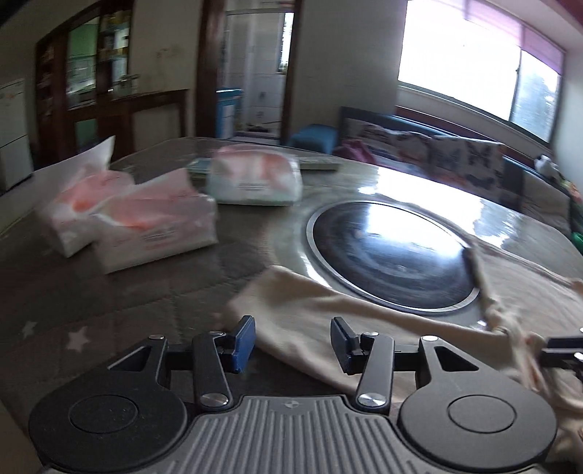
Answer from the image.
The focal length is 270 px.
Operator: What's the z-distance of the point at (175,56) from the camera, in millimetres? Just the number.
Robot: 1657
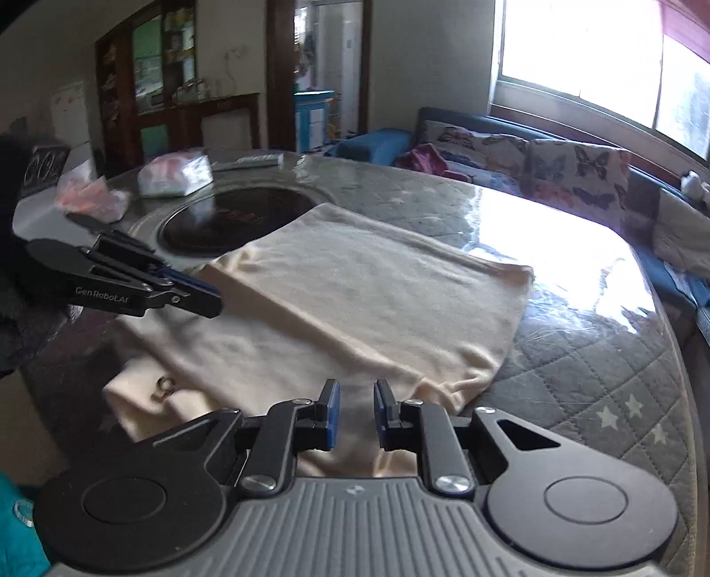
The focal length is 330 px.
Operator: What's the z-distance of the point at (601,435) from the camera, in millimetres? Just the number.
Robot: 178
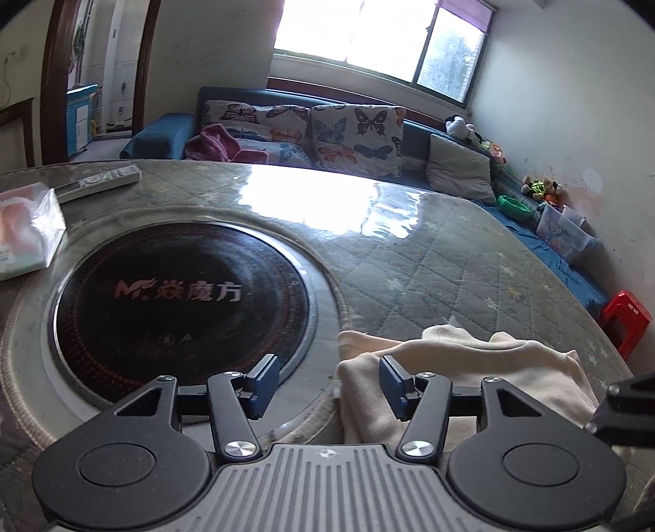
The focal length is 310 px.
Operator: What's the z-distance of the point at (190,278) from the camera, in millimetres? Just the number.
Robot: 244
